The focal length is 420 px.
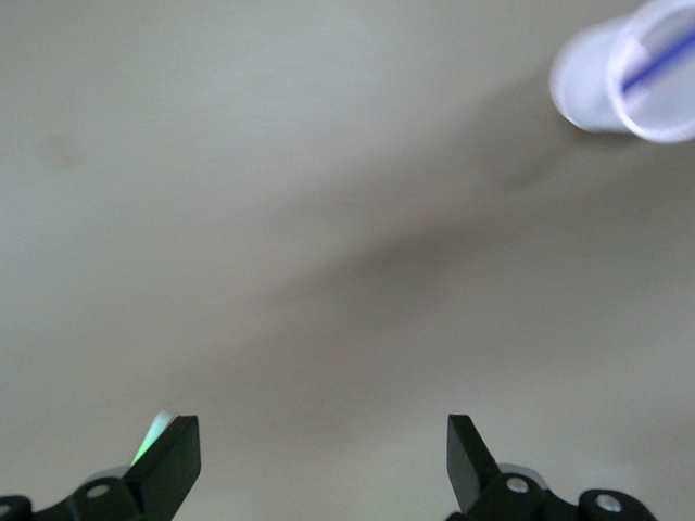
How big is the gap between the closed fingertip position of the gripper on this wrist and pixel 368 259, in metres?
0.28

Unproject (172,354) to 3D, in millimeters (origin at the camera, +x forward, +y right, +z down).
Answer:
(470, -201, 100)

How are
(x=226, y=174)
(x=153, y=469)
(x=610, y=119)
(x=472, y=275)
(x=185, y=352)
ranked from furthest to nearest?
(x=185, y=352) → (x=472, y=275) → (x=226, y=174) → (x=610, y=119) → (x=153, y=469)

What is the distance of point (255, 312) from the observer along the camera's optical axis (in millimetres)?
452

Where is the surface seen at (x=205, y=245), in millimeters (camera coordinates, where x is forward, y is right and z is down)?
(425, -147, -20)

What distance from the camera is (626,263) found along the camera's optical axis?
0.43m

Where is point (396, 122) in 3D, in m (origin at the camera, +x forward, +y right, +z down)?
(0.384, 0.042, -0.131)

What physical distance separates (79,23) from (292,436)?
1.546 feet

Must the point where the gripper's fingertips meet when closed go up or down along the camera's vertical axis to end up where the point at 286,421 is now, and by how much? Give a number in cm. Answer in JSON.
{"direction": "down", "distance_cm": 12.5}

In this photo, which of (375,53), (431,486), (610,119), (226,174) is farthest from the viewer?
(431,486)

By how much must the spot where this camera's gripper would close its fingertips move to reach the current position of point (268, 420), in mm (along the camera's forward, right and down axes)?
(338, -88, 124)

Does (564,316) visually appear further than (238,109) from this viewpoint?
Yes

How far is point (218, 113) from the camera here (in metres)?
0.38

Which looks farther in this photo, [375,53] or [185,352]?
[185,352]

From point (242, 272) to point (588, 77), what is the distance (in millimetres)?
351

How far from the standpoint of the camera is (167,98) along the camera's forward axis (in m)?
0.38

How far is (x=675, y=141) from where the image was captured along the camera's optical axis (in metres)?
0.39

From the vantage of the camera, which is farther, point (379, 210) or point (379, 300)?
point (379, 300)

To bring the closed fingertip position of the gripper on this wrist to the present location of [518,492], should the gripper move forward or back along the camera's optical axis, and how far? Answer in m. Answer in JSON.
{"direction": "back", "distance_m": 0.064}

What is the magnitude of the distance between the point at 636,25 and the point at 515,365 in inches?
13.23

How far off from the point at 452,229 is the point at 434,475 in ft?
1.06

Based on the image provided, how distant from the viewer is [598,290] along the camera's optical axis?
44.3cm

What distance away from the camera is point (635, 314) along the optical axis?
0.45 metres

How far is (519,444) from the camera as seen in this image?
0.52m

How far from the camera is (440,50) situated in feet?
1.19

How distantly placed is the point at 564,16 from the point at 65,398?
0.65m

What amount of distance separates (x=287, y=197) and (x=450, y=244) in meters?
0.17
